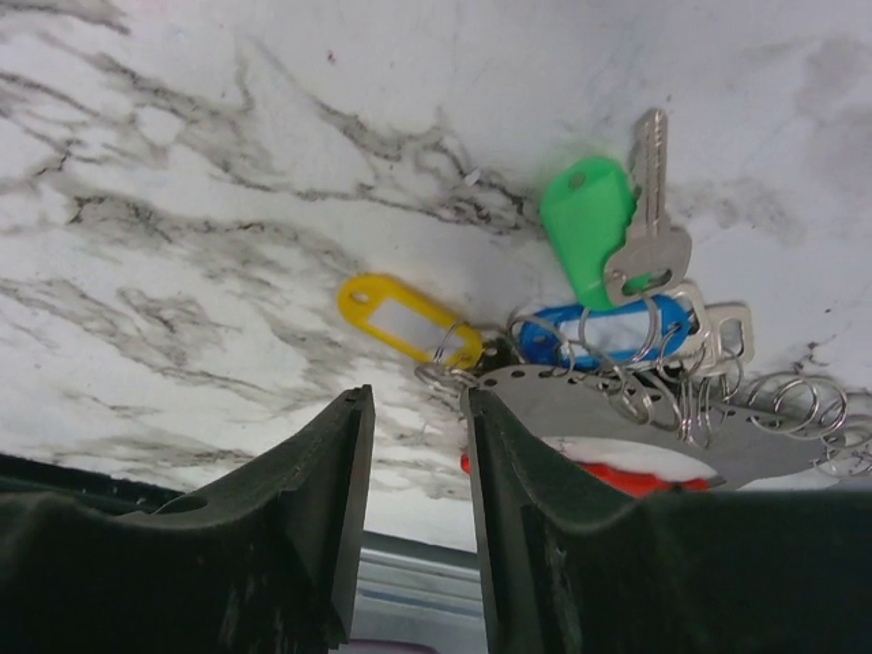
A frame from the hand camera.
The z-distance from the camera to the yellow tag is 162 mm.
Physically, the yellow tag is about 50 mm in length.
